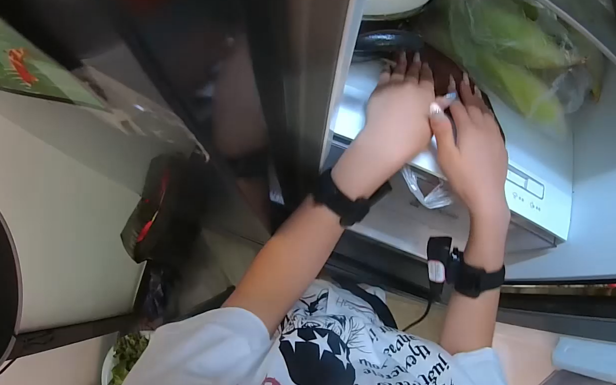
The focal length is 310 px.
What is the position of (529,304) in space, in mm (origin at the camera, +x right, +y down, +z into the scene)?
(313, 150, 332)

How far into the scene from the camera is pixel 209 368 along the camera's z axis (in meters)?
0.204

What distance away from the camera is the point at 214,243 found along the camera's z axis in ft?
4.079

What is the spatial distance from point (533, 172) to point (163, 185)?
3.075ft

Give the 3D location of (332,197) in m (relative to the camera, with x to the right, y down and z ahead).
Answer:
(0.023, 0.005, 0.289)

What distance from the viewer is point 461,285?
308 millimetres

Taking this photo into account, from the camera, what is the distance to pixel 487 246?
282mm

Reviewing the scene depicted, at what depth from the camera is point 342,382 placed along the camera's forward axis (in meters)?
0.241

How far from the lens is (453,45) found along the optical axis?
315 millimetres

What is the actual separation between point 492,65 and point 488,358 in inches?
14.04

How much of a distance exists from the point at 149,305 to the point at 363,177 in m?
1.140

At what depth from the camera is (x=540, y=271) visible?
377 millimetres

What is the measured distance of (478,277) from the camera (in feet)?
0.939

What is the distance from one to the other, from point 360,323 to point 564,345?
272 mm

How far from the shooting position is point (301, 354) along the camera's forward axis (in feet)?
0.824

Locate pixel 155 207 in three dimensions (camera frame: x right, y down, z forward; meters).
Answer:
(-0.492, 0.033, 0.907)
